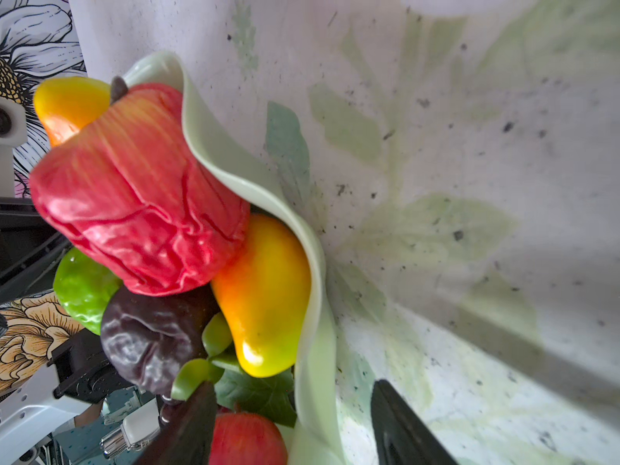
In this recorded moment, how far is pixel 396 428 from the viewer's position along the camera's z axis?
7.0cm

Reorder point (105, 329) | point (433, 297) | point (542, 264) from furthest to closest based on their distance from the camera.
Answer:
point (105, 329), point (433, 297), point (542, 264)

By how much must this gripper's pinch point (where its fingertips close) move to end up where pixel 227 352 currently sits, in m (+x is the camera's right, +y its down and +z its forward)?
(-0.037, 0.005, 0.042)

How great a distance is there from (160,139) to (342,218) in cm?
8.3

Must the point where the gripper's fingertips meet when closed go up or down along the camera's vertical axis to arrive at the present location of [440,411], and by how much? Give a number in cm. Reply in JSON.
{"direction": "down", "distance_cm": 2.1}

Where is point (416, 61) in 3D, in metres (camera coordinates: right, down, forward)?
(0.035, -0.053, 0.092)

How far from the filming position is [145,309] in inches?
4.97

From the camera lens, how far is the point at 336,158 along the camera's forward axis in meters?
0.123

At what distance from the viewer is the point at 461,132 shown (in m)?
0.088

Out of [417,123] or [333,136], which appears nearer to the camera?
[417,123]

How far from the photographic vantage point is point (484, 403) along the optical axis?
0.340 feet

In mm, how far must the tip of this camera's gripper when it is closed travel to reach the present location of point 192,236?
67

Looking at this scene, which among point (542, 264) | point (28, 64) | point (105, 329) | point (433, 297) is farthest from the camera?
point (28, 64)

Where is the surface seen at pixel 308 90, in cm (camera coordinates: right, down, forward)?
(-0.1, -6.1, 12.5)

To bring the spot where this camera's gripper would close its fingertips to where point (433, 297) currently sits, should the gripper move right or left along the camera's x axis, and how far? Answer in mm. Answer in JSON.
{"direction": "right", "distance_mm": 57}

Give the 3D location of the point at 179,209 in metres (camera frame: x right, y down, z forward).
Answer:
(-0.049, -0.008, 0.094)

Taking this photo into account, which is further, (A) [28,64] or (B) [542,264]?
(A) [28,64]

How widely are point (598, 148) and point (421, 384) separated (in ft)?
0.334

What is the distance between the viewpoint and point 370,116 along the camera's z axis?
0.352 ft

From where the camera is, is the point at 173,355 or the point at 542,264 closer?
the point at 542,264

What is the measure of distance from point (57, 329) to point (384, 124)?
2.560 feet

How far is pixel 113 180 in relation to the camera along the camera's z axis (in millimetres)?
87

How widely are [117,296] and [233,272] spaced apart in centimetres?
7.0

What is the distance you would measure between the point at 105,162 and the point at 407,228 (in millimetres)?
114

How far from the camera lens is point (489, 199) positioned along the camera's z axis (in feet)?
0.287

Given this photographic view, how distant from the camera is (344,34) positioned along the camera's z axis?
0.106m
